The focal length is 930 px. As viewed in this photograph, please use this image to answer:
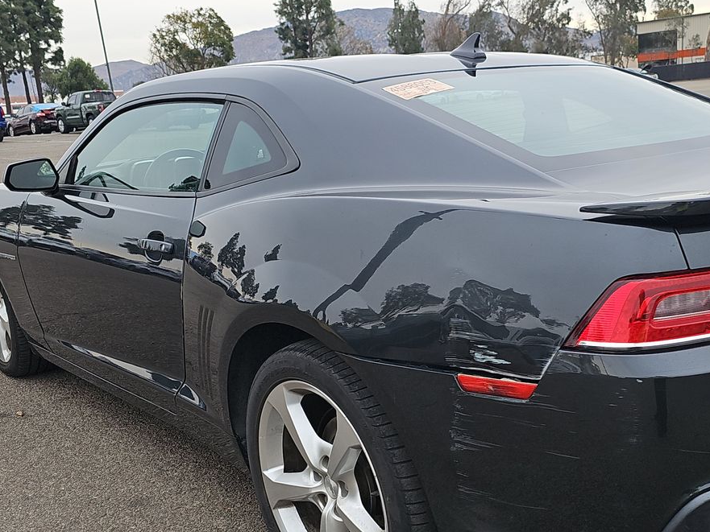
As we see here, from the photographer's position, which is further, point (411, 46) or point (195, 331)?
point (411, 46)

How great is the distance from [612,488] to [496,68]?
1.77 m

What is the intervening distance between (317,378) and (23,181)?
6.99 feet

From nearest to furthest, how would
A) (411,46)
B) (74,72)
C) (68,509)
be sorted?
(68,509), (411,46), (74,72)

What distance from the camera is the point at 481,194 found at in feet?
6.87

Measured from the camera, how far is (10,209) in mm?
4334

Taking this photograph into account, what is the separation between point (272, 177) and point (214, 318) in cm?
43

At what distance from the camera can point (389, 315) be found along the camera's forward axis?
6.78ft

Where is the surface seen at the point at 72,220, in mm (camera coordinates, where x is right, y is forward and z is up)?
(-1071, 3680, 166)

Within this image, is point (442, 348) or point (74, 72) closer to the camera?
point (442, 348)

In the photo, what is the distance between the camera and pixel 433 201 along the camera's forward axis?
2.12 m

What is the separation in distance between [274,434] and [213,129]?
3.49 feet

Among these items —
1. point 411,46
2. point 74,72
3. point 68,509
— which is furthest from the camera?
point 74,72

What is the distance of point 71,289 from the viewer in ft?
12.3

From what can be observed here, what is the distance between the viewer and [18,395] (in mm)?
4607

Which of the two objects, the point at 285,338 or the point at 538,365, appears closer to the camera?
the point at 538,365

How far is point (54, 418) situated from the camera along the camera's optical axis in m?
4.25

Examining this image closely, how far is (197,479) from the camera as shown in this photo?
137 inches

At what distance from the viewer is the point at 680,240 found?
5.60 ft

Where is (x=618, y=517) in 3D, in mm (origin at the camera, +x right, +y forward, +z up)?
(515, 1762, -491)

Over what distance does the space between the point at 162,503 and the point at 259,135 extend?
136 centimetres

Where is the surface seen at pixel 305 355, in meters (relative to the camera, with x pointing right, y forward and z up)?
(-0.12, 2.32, -0.22)

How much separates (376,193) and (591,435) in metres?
0.86
